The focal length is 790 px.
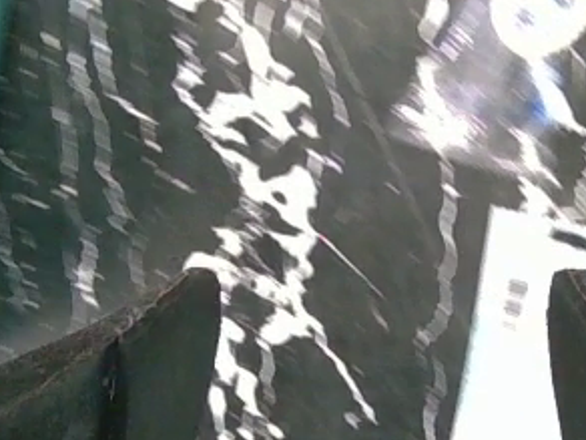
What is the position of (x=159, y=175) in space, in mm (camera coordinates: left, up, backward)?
(50, 17, -314)

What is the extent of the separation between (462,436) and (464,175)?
93mm

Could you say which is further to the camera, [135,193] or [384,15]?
[135,193]

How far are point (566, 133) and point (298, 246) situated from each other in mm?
106

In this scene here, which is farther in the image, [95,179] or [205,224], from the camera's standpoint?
[95,179]

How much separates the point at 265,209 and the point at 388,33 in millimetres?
80

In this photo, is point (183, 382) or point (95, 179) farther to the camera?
point (95, 179)

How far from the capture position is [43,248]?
1.156 feet

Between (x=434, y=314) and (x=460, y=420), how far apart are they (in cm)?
3.9

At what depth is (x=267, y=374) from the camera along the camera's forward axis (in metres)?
0.312

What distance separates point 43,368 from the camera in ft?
0.324

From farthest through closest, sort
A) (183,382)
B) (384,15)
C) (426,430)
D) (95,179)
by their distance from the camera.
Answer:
(95,179), (426,430), (384,15), (183,382)

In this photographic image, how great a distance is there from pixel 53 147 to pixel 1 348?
0.102 meters

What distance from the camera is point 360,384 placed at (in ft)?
0.960

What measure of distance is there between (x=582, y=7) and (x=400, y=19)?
5.9 cm

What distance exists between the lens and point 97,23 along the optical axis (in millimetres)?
310

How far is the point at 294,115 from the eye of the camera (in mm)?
279

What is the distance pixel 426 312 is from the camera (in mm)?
273

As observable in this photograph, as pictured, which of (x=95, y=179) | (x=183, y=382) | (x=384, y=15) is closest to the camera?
(x=183, y=382)

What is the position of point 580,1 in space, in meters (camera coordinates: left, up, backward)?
(-0.084, 0.065, -0.221)

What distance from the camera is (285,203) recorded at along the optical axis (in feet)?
0.950

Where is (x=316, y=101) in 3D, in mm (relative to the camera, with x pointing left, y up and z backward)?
(-8, 41, -274)

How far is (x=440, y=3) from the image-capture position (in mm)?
244
